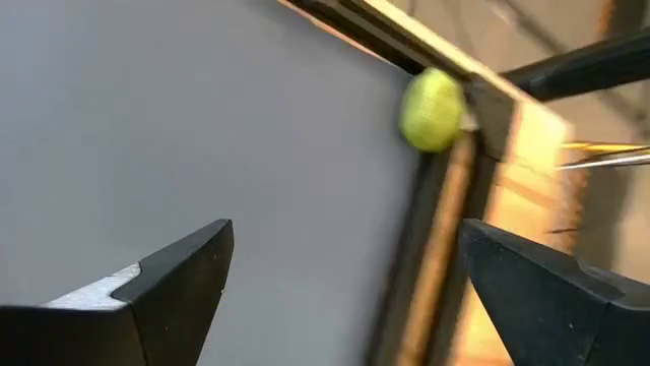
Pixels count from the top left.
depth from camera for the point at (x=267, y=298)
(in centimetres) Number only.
22.8
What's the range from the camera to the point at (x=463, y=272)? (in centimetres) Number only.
28.5
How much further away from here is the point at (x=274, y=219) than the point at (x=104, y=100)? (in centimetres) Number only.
4.1
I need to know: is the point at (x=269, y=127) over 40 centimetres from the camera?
No
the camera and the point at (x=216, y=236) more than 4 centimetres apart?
Yes
